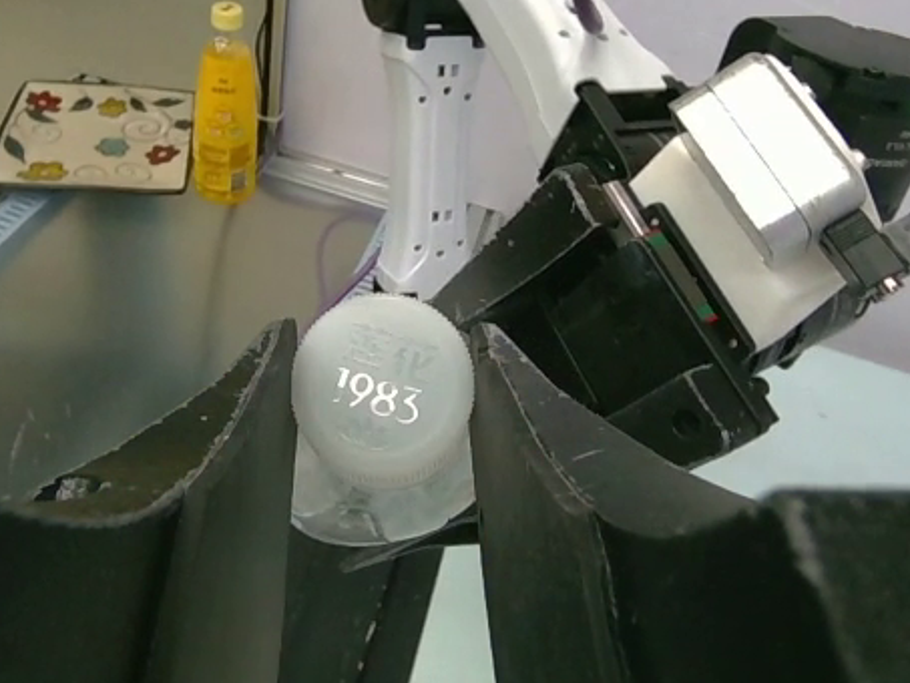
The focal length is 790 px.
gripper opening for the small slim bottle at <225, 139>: 6.2 cm
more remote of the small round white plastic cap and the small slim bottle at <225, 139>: the small slim bottle
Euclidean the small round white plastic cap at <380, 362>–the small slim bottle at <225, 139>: 71.9 cm
